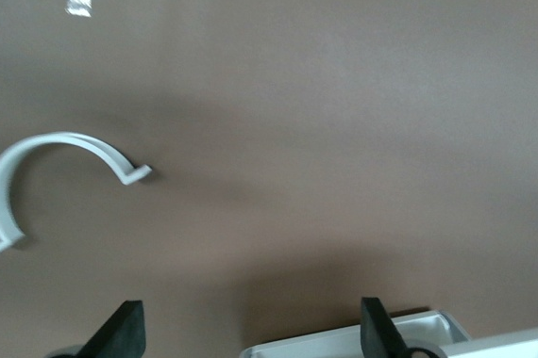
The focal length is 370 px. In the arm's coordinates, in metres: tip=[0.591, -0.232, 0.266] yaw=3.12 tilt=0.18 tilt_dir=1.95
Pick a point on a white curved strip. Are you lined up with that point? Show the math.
White curved strip: at (3, 174)
Spot straight below the gripper: (251, 163)
Offset right in the image: about -0.272 m
Offset up in the image: about 0.002 m
Image right, in the arm's axes = (cos(yaw), sin(yaw)) = (cos(3.12), sin(3.12)) = (-1.000, 0.022)
Image up, in the arm's axes = (-sin(yaw), cos(yaw)) = (-0.022, -1.000)
Move = offset right * image right + offset up * image up = -0.272 * (-1.000, 0.022) + 0.002 * (-0.022, -1.000) = (0.272, -0.008) m
New position = tip + move = (0.591, -0.232) + (0.272, -0.008) = (0.863, -0.240) m
Distance to move = sqrt(0.272^2 + (-0.008)^2) = 0.272 m
Lined up (within 0.02 m)? 0.272 >= 0.02, so no
